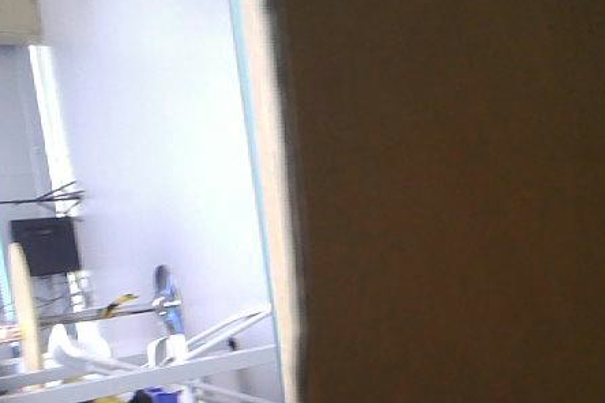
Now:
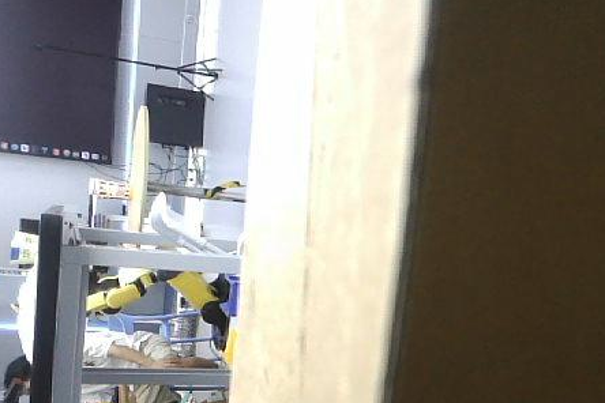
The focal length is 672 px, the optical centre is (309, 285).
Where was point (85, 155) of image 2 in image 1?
out of view
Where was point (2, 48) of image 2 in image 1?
out of view
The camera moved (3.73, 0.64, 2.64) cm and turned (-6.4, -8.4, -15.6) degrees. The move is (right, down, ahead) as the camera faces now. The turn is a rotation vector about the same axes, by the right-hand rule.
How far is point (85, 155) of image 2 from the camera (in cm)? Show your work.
In image 1: out of view, so can't triangulate
Depth by eye ~ 507.6 cm
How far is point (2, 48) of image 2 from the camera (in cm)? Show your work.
In image 1: out of view, so can't triangulate
Depth by eye ~ 480.3 cm
